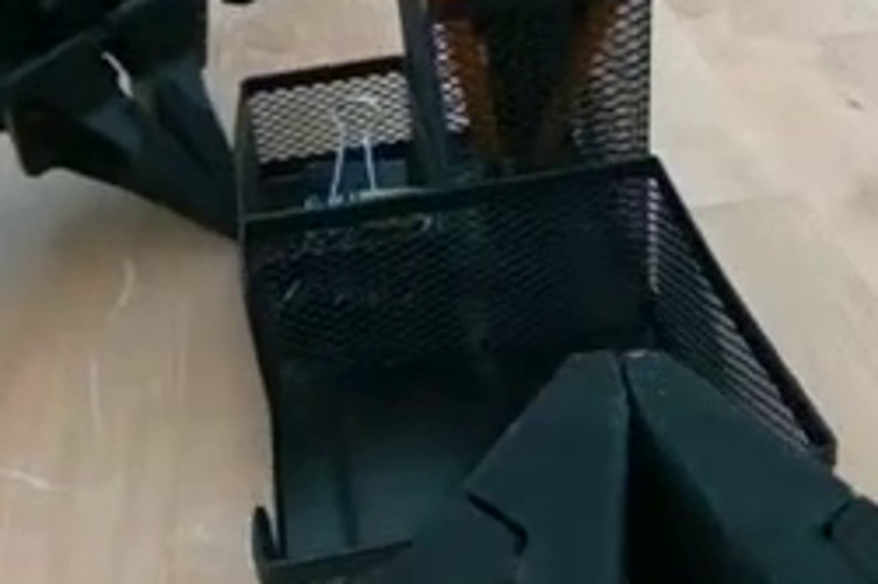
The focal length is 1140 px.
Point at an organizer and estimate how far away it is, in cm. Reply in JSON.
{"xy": [432, 292], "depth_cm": 29.0}
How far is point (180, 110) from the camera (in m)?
0.342
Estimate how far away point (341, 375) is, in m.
0.293
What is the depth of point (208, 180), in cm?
34.4
